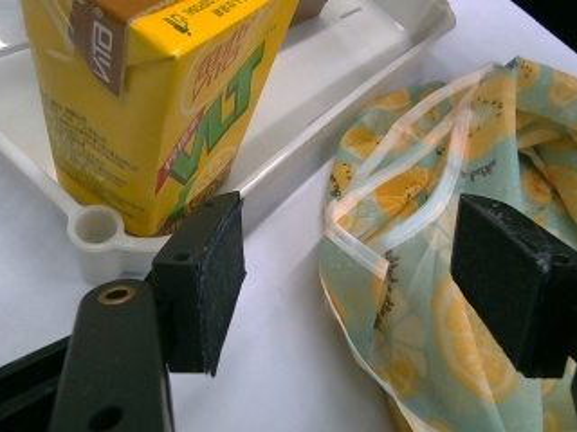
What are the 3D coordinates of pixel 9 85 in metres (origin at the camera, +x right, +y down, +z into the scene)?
(-0.128, -0.060, 0.186)

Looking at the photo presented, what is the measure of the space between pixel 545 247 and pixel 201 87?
88mm

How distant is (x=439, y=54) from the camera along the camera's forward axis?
342 mm

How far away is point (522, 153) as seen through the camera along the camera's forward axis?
30.7 cm

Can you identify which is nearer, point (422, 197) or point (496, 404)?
point (496, 404)

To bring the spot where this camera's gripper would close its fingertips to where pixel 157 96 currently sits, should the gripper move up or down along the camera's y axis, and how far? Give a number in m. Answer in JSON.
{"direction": "up", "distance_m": 0.029}

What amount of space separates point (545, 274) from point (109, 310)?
0.075 meters

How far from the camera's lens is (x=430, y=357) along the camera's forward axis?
5.55 inches

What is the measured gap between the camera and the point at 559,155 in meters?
0.285

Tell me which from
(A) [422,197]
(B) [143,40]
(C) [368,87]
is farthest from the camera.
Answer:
(C) [368,87]

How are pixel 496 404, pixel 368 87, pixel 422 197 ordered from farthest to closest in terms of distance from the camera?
pixel 368 87 → pixel 422 197 → pixel 496 404

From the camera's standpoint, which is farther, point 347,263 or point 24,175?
point 347,263

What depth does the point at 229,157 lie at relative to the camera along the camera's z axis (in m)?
0.178

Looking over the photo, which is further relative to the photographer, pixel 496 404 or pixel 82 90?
pixel 496 404

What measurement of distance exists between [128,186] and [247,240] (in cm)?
8.0

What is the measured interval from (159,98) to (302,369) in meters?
0.129

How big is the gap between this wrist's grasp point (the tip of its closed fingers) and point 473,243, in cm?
3.5

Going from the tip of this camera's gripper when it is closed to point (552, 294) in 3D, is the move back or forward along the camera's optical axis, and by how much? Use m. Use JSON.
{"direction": "back", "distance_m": 0.044}

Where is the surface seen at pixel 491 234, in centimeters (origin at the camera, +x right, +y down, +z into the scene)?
(4.4, 0.4, 8.2)

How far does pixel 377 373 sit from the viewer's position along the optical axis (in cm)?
15.7

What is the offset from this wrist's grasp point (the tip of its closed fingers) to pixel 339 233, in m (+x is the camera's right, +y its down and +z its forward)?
(0.005, 0.005, 0.047)

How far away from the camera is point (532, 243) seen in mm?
72

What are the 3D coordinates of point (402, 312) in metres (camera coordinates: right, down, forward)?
(0.045, 0.037, 0.149)

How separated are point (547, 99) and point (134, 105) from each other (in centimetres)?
22.5

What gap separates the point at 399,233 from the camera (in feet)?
0.514

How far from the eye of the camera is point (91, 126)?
10.8 centimetres

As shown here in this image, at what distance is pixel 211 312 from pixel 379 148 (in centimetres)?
15.9
